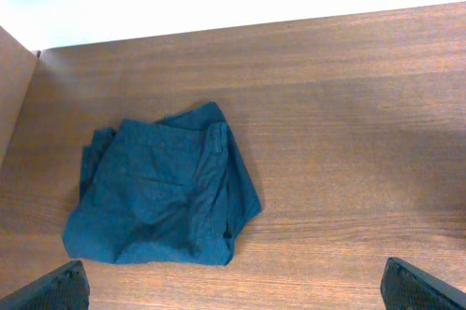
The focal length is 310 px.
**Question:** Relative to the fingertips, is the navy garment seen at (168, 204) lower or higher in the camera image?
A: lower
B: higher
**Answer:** B

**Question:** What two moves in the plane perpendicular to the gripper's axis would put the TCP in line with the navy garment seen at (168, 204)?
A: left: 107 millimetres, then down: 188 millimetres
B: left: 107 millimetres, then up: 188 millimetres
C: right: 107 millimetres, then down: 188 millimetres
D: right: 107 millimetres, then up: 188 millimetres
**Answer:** A

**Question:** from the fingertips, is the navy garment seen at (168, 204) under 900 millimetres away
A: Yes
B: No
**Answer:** A

